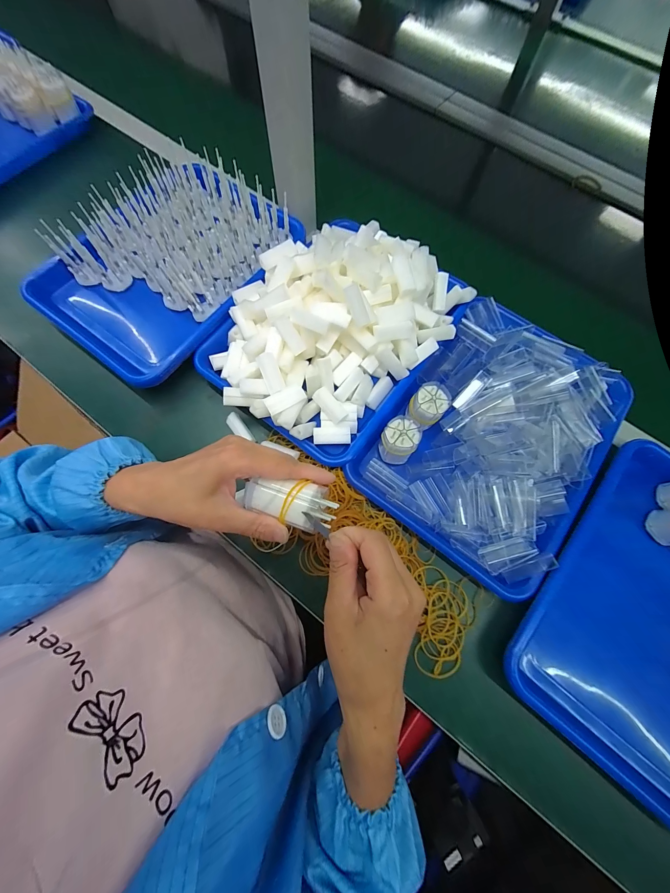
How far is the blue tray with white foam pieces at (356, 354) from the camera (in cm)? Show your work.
Edge pixels: (415, 240), (264, 422)
Physical size ≈ 28.7 cm
Size in pixels = √((415 - 264)² + (422 - 240)²) = 236 px
Focal length ≈ 300 px
Depth = focal length × physical size / size in pixels = 300 × 28.7 / 236 = 36.5 cm
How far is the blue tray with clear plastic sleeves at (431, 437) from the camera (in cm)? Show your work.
Edge pixels: (622, 374), (471, 578)
Physical size ≈ 30.3 cm
Size in pixels = √((622 - 471)² + (578 - 374)²) = 254 px
Depth = focal length × physical size / size in pixels = 300 × 30.3 / 254 = 35.8 cm
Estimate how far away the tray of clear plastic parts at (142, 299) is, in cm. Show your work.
Edge pixels: (241, 175), (76, 342)
Physical size ≈ 32.3 cm
Size in pixels = √((241 - 76)² + (342 - 175)²) = 235 px
Depth = focal length × physical size / size in pixels = 300 × 32.3 / 235 = 41.2 cm
